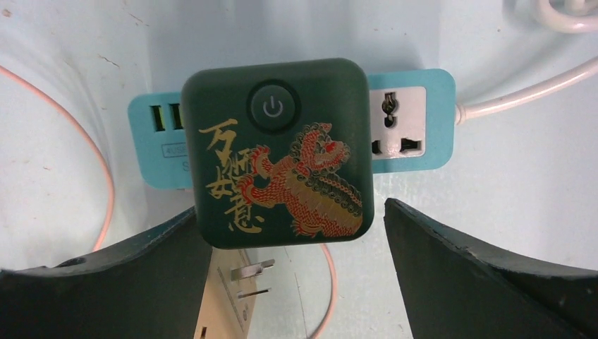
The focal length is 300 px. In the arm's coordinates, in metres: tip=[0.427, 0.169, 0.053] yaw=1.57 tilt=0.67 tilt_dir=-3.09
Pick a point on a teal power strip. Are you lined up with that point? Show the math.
Teal power strip: at (156, 121)
Where the gripper would land if lowered straight down: (303, 186)
Error right in the picture ≈ -0.070 m
Error up in the picture ≈ 0.041 m
Picture right, in the arm's axes = (cos(yaw), sin(yaw)) = (cos(1.57), sin(1.57)) = (0.001, 1.000)
Picture up, in the arm's axes = (-sin(yaw), cos(yaw)) = (-1.000, 0.001)
Move = error right × picture right + error up × picture up = -0.070 × (0.001, 1.000) + 0.041 × (-1.000, 0.001) = (-0.041, -0.070) m
Target = tip + move = (0.427, 0.169) + (-0.041, -0.070) = (0.386, 0.099) m
Distance to move = √((-0.041)² + (-0.070)²) = 0.081 m
Lined up (within 0.02 m)? 0.081 ≥ 0.02, so no
